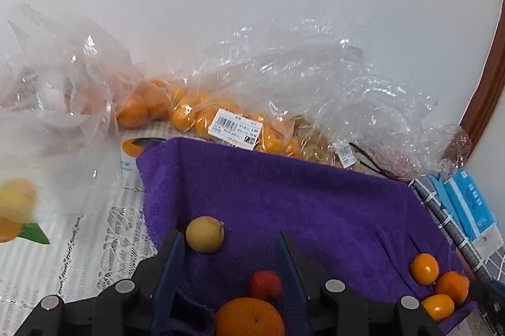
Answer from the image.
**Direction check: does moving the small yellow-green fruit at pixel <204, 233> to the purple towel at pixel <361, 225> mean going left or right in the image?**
right

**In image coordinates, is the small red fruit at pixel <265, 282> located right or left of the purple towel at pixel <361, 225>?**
left

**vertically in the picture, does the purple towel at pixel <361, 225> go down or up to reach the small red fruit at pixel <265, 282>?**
down

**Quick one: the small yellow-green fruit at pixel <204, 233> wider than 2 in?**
no

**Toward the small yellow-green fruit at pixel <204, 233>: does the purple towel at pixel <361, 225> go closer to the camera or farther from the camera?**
closer

